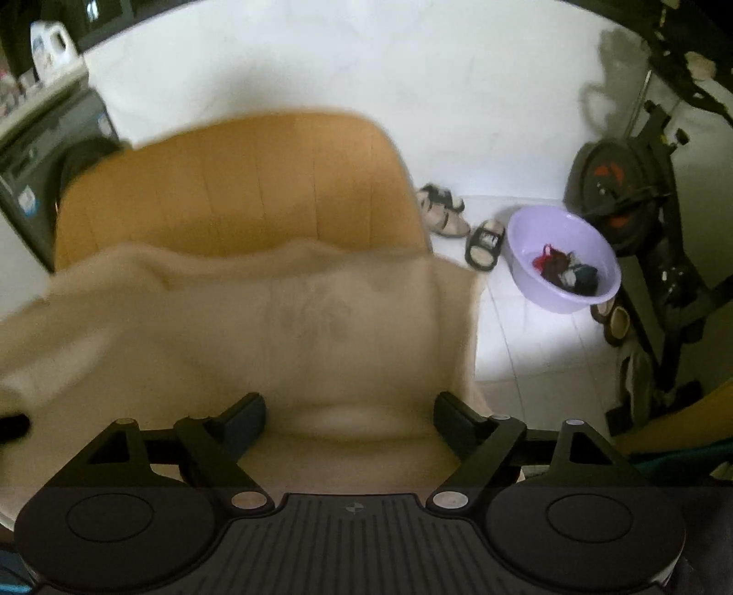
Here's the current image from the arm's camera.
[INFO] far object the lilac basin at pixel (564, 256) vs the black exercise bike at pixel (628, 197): The lilac basin
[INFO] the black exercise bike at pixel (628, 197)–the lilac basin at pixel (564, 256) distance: 13.7 in
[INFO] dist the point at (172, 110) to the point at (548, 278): 57.4 in
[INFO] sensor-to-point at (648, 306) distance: 35.0 in
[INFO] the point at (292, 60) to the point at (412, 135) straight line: 19.5 in
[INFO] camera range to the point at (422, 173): 48.9 in
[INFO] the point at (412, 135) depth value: 43.1 in
